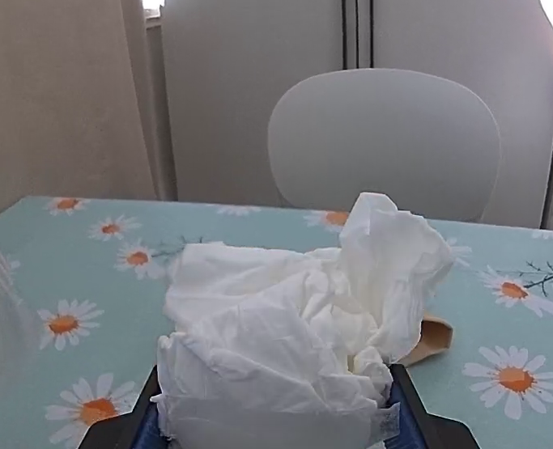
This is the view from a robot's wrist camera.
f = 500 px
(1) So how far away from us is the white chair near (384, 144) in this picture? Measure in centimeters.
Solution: It's roughly 81.8 centimetres from the lens.
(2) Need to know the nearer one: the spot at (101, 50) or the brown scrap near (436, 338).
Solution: Should be the brown scrap near (436, 338).
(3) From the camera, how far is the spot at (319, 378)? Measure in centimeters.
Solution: It's about 9.3 centimetres away.
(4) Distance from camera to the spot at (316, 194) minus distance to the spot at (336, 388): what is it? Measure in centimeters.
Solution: Estimated 77.6 centimetres.
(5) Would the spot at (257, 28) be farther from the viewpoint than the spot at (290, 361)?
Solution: yes
